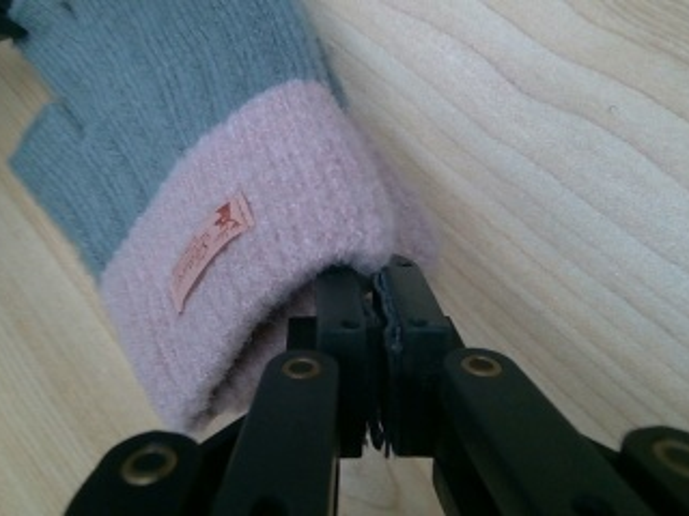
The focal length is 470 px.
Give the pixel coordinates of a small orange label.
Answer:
(212, 250)

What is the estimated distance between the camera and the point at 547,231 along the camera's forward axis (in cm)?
13.2

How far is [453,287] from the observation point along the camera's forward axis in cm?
13.4

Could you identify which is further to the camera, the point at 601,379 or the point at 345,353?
the point at 601,379

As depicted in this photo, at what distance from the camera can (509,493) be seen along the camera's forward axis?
5.1 cm

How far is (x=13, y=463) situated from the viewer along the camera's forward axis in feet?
0.502

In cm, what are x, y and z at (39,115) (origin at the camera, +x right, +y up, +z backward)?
(-10.8, 5.1, -16.1)

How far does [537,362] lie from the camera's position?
0.421 feet

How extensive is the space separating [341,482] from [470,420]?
0.087 metres

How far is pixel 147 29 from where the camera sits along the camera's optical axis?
0.152 m

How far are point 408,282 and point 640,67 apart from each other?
0.100 metres

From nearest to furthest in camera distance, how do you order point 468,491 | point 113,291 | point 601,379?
1. point 468,491
2. point 601,379
3. point 113,291

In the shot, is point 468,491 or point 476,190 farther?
point 476,190

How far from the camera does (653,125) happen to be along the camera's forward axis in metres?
0.130

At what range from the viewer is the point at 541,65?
0.451 feet

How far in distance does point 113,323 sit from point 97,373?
2.1cm

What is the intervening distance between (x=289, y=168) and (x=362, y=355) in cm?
5.1

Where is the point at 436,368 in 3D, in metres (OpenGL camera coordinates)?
(0.015, -0.018, -0.076)

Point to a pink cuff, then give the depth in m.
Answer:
[300,194], 0.103 m
